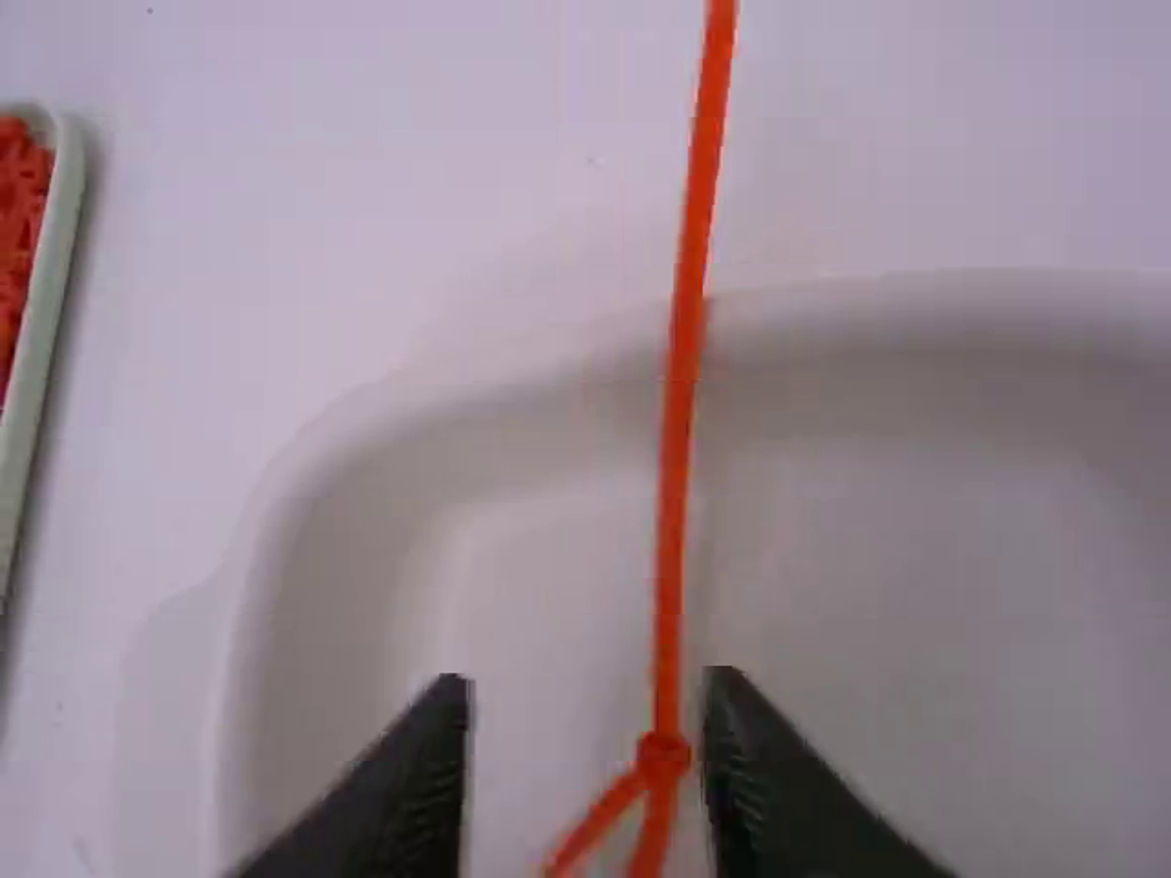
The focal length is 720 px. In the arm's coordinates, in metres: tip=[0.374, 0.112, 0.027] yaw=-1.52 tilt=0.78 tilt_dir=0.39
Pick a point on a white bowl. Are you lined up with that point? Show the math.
White bowl: pixel (368, 551)
Where the gripper would land if it went straight down: (684, 687)
Gap right in the image ~ -0.069 m
Gap up in the image ~ 0.030 m
Image right, in the arm's axes = (cos(yaw), sin(yaw)) = (cos(-1.52), sin(-1.52)) = (0.051, -0.999)
Image up, in the arm's axes = (-sin(yaw), cos(yaw)) = (0.999, 0.051)
Move = gap right * image right + gap up * image up = -0.069 * (0.051, -0.999) + 0.030 * (0.999, 0.051) = (0.026, 0.070) m
Target = tip + move = (0.374, 0.112) + (0.026, 0.070) = (0.400, 0.182) m
Length of the move = sqrt(0.026**2 + 0.070**2) = 0.075 m
Lined up (within 0.02 m)? 0.075 >= 0.02, so no
